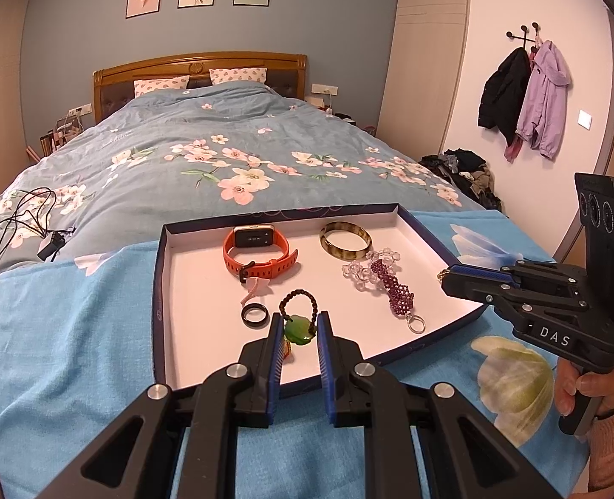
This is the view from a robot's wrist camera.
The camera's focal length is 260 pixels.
Range to the orange watch located at <258, 252>? Roughly is fine.
Roughly 27 centimeters.
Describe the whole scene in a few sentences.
A shallow box with a white inside sits on a blue floral cover at the end of a bed, holding an orange watch, bangle, ring and beaded items. Black gripper jaws reach in from the bottom around a dark beaded loop with a green piece, and a second black gripper is held by a hand on the right. Behind them are a wooden headboard, two pillows and some jackets hanging on the wall.
Are the camera and the green pendant located at <300, 333> less than 20 centimeters apart? (Y/N)
Y.
distance from camera to the point located at <256, 288>? Roughly is fine.
Roughly 23 centimeters.
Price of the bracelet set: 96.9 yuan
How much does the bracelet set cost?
The bracelet set costs 96.9 yuan.
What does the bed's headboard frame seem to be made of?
Brown wood
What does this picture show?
It shows black grippers working over a shallow box of jewelry and a watch on a bed in a bedroom.
